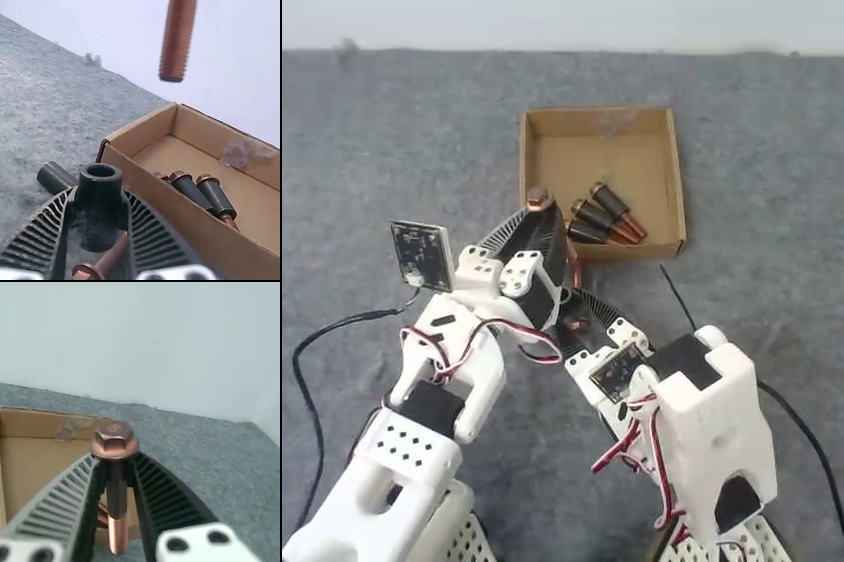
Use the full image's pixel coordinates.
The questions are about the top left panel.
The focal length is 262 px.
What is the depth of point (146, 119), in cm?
24.6
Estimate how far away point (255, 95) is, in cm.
37.0
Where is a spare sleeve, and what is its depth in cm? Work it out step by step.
Position in the image: (54, 175)
Opposite edges: (47, 190), (64, 170)
Size in pixels = √((64 - 47)² + (190 - 170)²) = 26 px
Real size ≈ 1.8 cm
Distance = focal length × real size / size in pixels = 262 × 1.8 / 26 = 18.1 cm
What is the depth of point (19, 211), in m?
0.167
